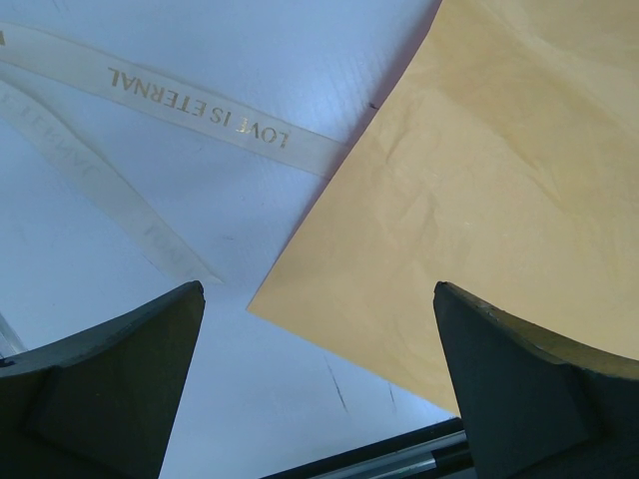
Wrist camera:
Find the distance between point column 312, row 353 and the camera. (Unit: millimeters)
304 mm, roughly.
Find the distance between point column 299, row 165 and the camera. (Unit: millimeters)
256 mm, roughly.
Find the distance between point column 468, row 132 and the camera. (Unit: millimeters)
255 mm, roughly.
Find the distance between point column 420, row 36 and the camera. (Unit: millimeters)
235 mm, roughly.
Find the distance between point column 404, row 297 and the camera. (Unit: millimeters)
293 mm, roughly.
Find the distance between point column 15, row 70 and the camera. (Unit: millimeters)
226 mm, roughly.
